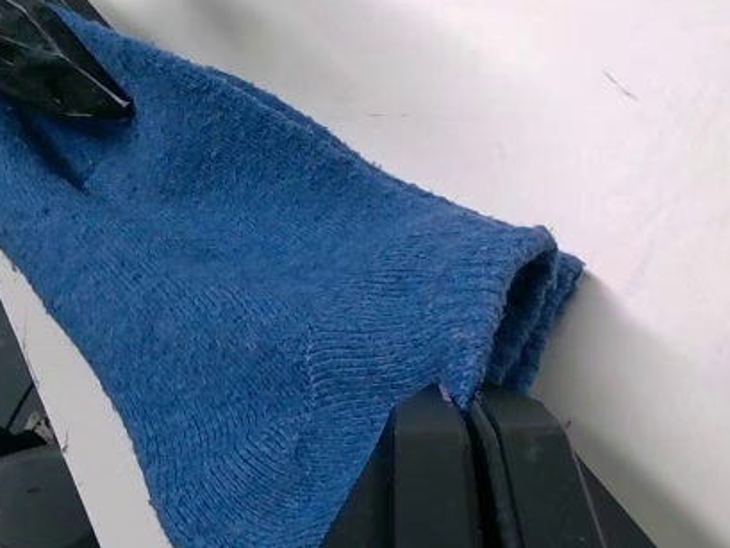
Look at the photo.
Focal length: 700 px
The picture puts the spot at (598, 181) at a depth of six inches.
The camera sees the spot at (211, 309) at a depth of five inches.
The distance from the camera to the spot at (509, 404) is three inches.
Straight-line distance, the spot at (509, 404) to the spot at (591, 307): two inches.
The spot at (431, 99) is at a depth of seven inches.
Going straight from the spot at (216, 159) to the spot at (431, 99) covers two inches.
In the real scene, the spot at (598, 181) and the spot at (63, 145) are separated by five inches, point to point.
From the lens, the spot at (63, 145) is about eight inches away.
